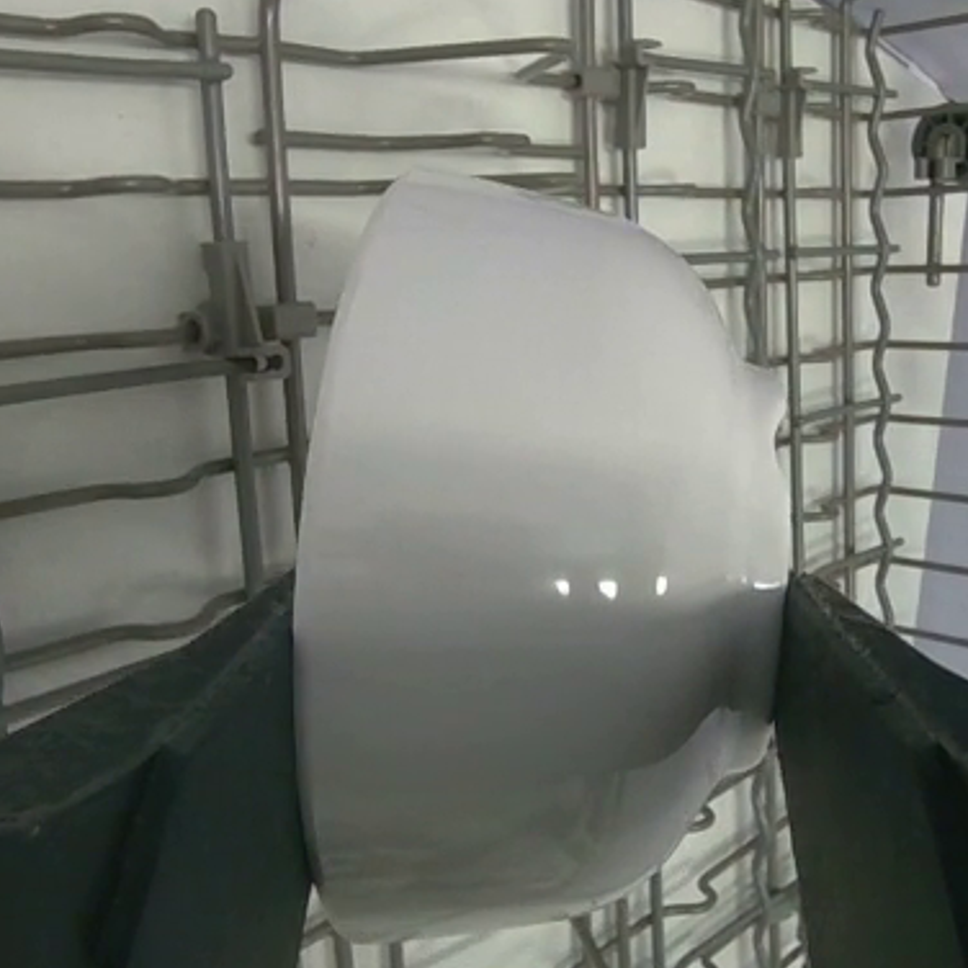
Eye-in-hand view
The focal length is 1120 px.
With x increasing rightward, is the step dx from the dish rack at <243, 312> to the image centre positive?
Options: no | yes
Answer:
yes
If I push the dish rack at <243, 312> from its right side, will it move away from the centre or toward the centre of the photo?
Options: toward the centre | away from the centre
Answer:
away from the centre
